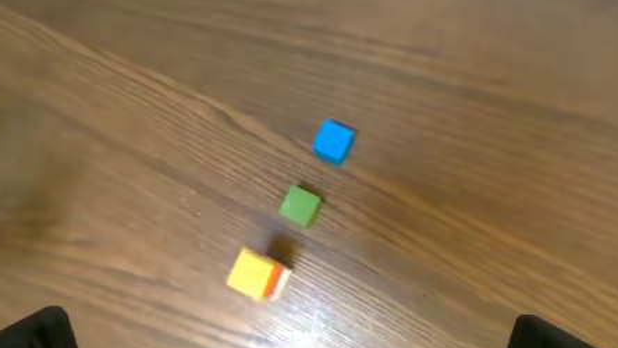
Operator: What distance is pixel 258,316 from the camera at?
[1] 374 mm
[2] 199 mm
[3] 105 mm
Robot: 1
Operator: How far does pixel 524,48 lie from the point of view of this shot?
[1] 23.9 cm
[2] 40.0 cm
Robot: 2
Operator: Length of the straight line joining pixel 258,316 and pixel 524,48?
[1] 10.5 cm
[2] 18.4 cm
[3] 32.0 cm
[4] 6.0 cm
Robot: 3
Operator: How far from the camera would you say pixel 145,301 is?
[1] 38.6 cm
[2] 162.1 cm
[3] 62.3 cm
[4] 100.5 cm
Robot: 1
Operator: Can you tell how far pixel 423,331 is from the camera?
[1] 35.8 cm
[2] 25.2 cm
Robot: 1
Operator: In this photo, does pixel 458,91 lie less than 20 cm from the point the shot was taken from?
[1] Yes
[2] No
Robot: 2
